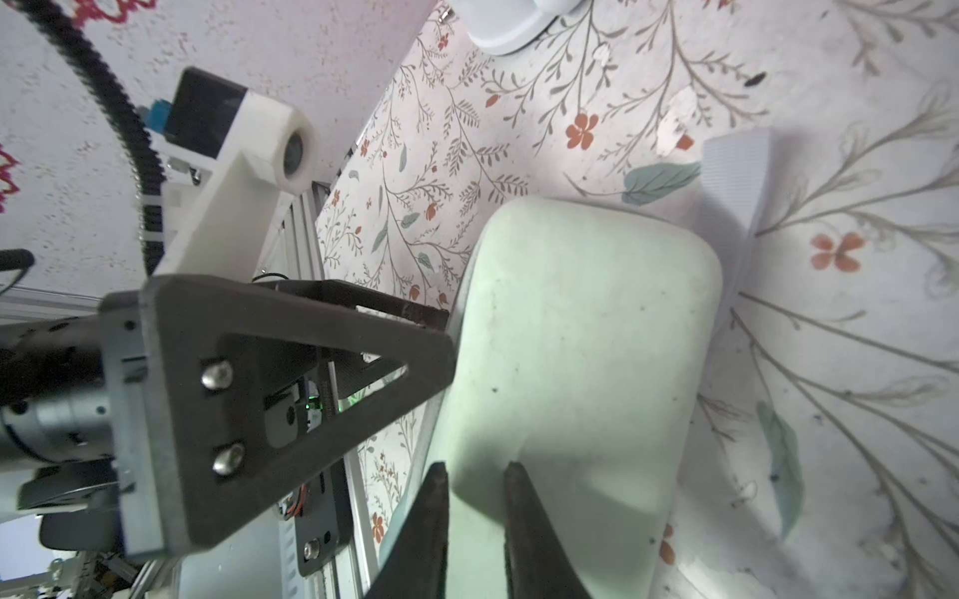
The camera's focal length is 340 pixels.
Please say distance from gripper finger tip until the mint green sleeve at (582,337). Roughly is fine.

2 inches

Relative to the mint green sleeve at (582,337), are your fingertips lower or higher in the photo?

lower

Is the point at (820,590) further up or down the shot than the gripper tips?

down

